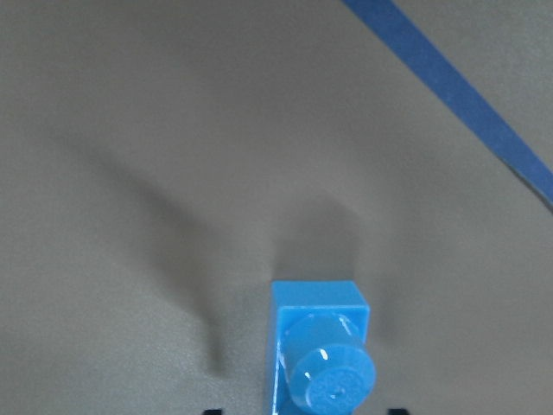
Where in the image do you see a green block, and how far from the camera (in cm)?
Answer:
No green block in this image.
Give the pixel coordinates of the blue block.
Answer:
(319, 347)
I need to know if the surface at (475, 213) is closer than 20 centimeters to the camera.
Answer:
Yep.
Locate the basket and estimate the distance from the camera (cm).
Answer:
No basket in this image.
